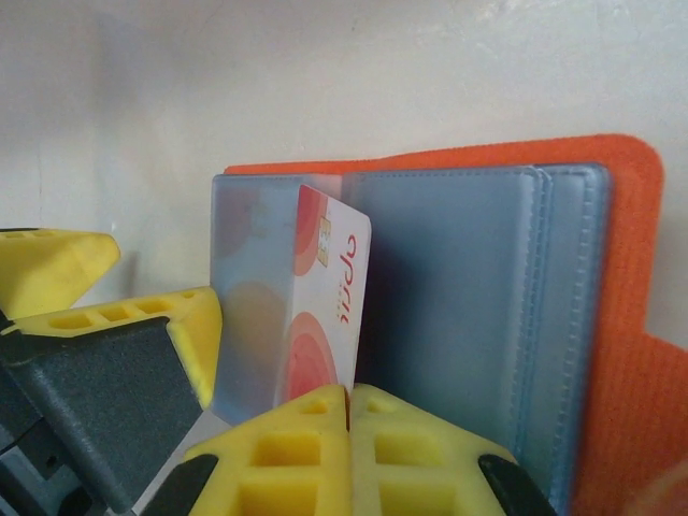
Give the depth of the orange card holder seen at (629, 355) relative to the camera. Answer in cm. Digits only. 7.6
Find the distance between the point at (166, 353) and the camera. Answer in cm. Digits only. 12.3
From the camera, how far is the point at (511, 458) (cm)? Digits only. 6.4
